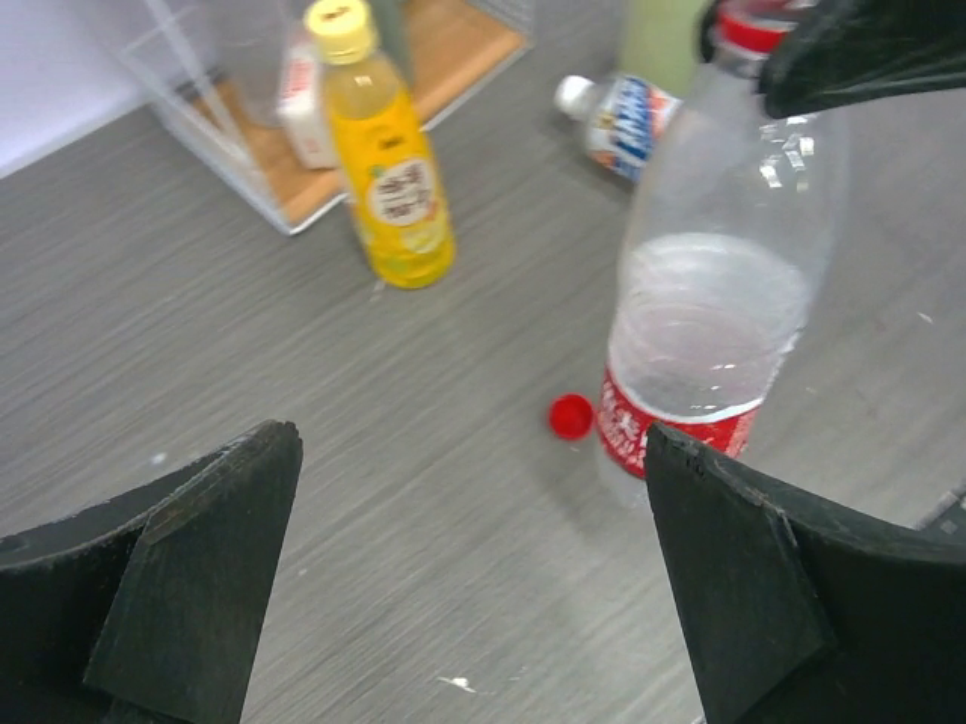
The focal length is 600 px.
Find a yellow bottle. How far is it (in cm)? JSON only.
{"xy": [390, 172], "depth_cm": 35.7}
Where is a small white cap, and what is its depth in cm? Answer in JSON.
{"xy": [568, 98], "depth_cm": 49.2}
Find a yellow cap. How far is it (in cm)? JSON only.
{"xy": [340, 26], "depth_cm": 28.5}
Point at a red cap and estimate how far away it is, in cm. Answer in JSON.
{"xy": [571, 411], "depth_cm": 42.1}
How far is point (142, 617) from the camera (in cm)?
8.1
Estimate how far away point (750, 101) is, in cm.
14.3
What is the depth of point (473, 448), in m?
0.422
